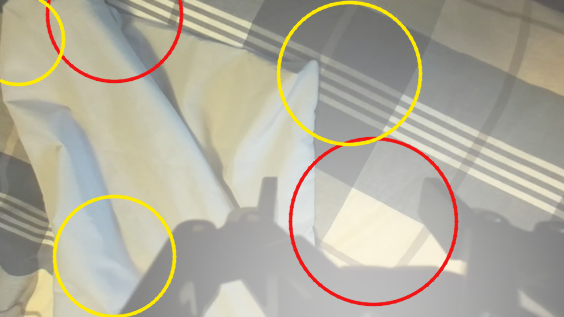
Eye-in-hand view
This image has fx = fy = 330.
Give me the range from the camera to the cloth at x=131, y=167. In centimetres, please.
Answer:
35.9cm
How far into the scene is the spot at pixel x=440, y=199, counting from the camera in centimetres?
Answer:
14.0cm
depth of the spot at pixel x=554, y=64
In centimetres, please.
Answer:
29.7cm
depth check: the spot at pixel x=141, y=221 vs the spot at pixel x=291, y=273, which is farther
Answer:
The spot at pixel x=141, y=221
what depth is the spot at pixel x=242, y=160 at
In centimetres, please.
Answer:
31.1cm
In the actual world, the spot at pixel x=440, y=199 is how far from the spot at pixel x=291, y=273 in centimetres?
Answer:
8.5cm
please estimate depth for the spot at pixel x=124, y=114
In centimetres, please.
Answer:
33.3cm
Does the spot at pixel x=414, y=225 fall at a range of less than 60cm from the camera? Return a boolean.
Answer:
True
